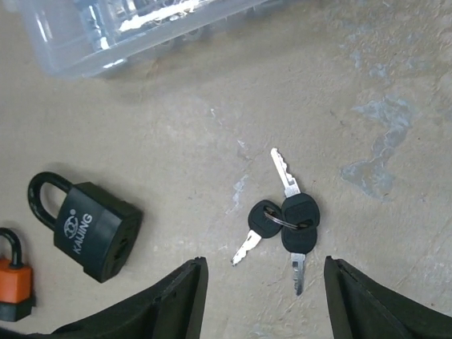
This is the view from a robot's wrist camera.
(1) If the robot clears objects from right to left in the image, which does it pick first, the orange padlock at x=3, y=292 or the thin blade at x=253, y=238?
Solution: the thin blade
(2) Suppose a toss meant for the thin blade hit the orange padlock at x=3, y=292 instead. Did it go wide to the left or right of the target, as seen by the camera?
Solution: left
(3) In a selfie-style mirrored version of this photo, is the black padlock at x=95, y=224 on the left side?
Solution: no
